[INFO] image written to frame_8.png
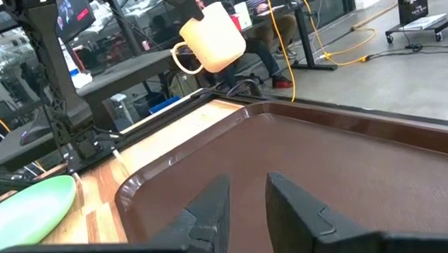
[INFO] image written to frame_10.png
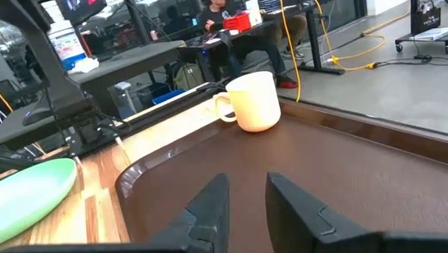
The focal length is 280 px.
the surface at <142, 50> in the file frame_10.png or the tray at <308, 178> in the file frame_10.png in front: The tray at <308, 178> in the file frame_10.png.
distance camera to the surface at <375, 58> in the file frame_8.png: 9.6 ft.
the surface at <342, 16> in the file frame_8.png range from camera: 16.1 ft.
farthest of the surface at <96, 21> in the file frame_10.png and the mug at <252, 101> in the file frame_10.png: The surface at <96, 21> in the file frame_10.png.
